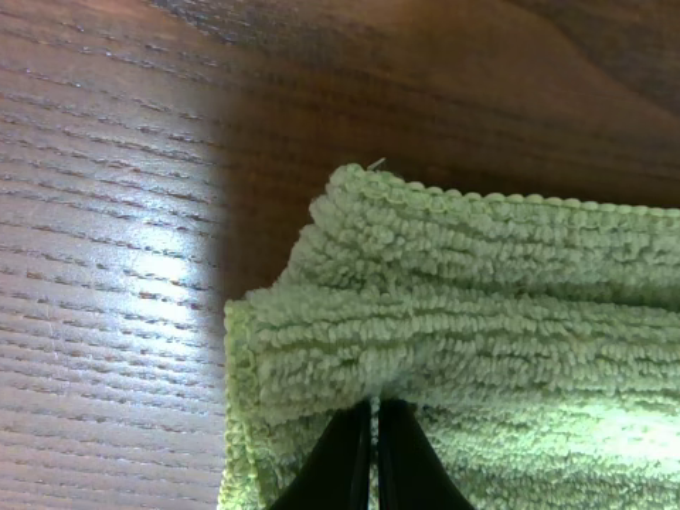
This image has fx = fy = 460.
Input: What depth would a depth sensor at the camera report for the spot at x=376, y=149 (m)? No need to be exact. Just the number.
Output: 0.08
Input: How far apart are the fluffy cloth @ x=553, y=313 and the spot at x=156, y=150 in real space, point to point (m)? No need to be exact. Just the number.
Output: 0.07
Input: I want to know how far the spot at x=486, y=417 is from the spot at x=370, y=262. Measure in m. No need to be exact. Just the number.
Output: 0.04
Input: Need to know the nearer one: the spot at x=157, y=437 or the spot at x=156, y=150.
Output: spot at x=156, y=150
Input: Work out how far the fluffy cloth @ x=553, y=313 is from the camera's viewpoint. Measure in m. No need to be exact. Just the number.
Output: 0.08
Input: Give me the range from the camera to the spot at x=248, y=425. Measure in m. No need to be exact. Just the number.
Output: 0.09
